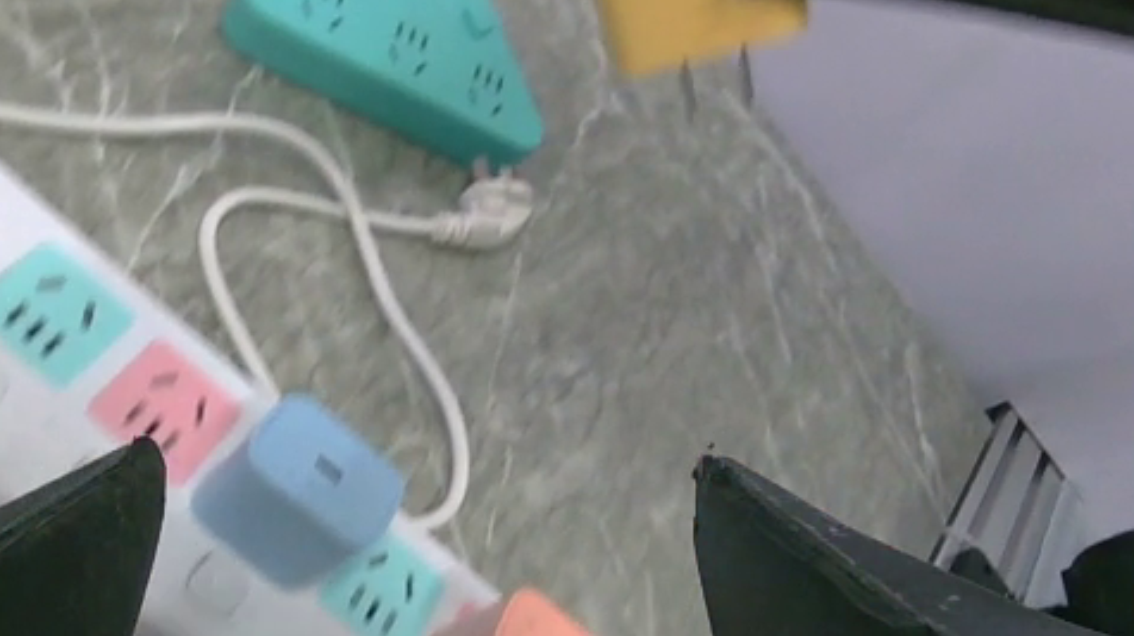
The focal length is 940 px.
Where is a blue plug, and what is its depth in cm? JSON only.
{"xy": [303, 499], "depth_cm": 23.3}
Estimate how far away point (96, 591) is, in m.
0.12
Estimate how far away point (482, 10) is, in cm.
44.1
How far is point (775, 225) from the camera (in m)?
0.61
